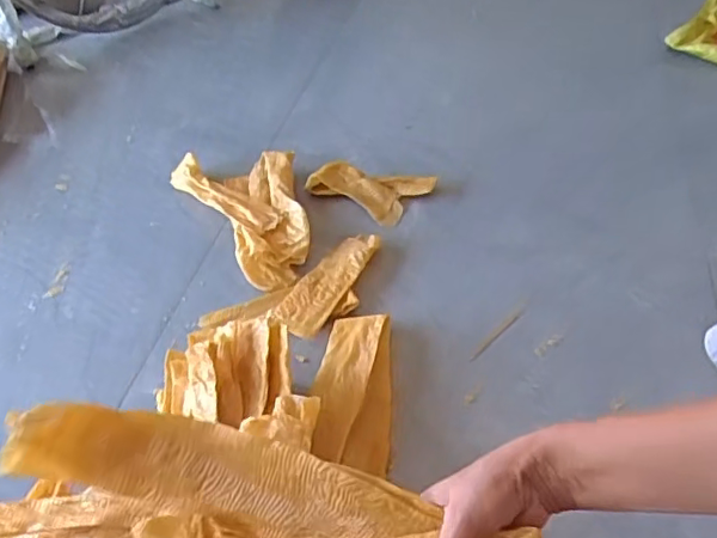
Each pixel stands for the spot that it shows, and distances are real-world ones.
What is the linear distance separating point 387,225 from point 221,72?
0.78 meters

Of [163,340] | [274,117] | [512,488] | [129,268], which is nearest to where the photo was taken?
[512,488]

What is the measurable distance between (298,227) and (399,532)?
69.1 centimetres

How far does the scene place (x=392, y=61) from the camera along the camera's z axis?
147.8cm

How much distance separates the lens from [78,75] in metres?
1.70

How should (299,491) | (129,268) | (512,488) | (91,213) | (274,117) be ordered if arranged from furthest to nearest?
(274,117)
(91,213)
(129,268)
(299,491)
(512,488)

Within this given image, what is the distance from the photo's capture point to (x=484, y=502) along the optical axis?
41.8 centimetres

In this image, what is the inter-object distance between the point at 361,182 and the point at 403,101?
15.76 inches

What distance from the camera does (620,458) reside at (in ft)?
1.34

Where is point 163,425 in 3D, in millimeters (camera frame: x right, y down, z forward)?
(-140, 111, 487)

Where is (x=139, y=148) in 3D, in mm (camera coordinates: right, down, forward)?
(-446, -244, 1386)

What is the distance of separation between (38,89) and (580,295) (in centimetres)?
143.3

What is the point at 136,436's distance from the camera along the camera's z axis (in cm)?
48.7

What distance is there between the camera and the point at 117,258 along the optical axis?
112.5 cm

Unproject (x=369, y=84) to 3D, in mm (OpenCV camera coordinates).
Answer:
(25, -406, 1497)

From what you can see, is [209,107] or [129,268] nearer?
[129,268]

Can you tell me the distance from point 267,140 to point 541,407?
0.81 metres

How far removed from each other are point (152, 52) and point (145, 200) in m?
0.67

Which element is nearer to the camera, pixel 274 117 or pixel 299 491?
pixel 299 491

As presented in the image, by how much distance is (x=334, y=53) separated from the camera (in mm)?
1475

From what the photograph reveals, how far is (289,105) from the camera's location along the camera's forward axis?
4.870 feet

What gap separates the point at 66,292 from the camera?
1.07 m

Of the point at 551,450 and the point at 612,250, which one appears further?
the point at 612,250
